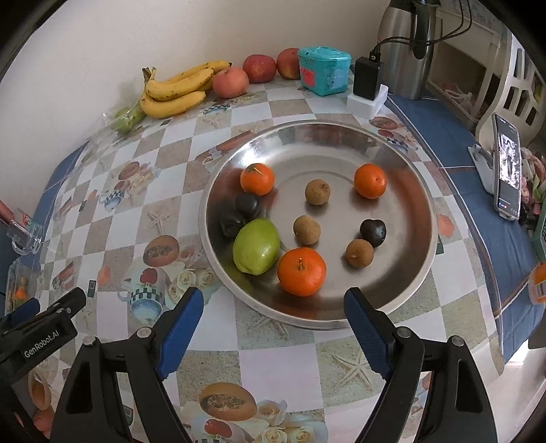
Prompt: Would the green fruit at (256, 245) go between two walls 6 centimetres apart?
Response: yes

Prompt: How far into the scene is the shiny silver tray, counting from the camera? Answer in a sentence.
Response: The image puts the shiny silver tray at a depth of 24.6 centimetres.

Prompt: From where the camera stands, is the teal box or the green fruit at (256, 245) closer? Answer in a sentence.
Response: Between the green fruit at (256, 245) and the teal box, the nearer to the camera turns out to be the green fruit.

